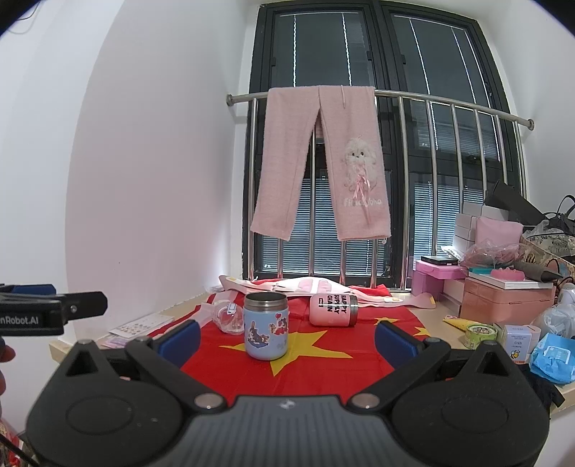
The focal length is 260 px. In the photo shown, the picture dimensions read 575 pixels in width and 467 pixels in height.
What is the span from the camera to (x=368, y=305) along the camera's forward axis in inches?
32.26

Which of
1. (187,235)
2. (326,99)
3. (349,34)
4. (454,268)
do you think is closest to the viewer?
(454,268)

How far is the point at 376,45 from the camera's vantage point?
1035 mm

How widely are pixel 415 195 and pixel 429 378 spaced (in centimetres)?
116.0

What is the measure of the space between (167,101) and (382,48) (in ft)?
3.748

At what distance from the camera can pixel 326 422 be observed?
0.045m

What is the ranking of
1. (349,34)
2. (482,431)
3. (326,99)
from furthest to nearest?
1. (349,34)
2. (326,99)
3. (482,431)

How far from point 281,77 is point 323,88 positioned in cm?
35.8

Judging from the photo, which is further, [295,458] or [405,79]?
[405,79]

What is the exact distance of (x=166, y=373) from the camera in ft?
0.221

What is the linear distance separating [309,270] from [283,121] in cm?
63.1

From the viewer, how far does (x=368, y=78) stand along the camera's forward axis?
109.5cm

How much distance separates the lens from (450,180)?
3.288 feet

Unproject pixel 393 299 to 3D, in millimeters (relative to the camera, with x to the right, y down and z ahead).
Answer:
(372, 148, 897)

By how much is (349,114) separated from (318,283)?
0.697 meters

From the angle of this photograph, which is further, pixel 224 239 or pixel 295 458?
pixel 224 239

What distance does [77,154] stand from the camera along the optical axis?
383mm

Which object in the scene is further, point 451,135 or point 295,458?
point 451,135

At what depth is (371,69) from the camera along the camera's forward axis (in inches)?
42.65

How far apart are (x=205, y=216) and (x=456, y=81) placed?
1473mm

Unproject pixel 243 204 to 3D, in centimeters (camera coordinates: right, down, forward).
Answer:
(-21.6, -24.8, 121.4)

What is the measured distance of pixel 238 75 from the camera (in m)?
1.152

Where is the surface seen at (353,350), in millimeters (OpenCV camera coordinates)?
(126, 183, 494)
